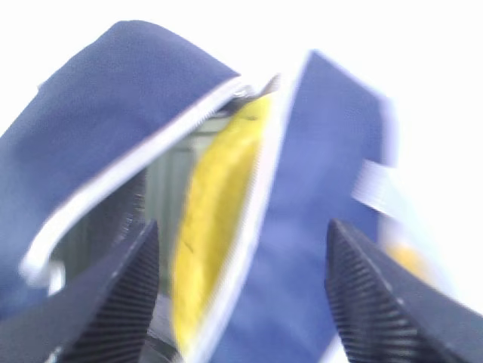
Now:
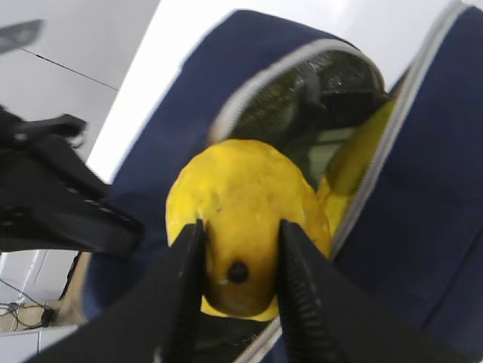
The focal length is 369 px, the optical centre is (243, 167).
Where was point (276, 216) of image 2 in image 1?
moved
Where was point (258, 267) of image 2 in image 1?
moved
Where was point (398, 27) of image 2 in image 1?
out of view
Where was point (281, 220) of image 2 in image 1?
moved
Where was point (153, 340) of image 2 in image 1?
on the gripper
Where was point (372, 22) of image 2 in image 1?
out of view
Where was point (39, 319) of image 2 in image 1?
out of view
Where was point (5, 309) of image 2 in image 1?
out of view
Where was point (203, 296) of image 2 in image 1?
on the gripper
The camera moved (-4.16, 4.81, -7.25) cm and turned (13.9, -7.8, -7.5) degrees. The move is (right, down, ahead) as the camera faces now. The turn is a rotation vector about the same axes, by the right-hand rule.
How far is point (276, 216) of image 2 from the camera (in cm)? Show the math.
Same point in image 1: it moved, so can't triangulate
Depth ≈ 11.4 cm
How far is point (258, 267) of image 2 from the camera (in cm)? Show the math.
Same point in image 1: it moved, so can't triangulate
Depth ≈ 10.4 cm
